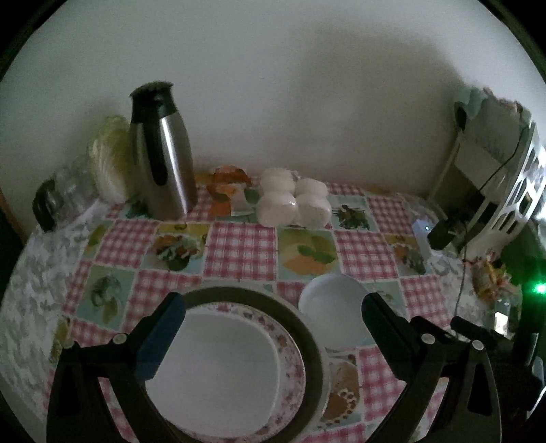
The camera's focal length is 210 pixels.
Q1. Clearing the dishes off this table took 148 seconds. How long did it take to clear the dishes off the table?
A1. It took 148 seconds.

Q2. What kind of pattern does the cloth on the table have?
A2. It has a patchwork of pink-and-white checks and squares with plant-like pictures.

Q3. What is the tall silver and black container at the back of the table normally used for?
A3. Keeping drinks hot or cold

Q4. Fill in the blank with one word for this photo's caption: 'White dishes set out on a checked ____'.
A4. Tablecloth

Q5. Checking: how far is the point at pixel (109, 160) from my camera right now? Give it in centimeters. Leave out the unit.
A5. 31.2

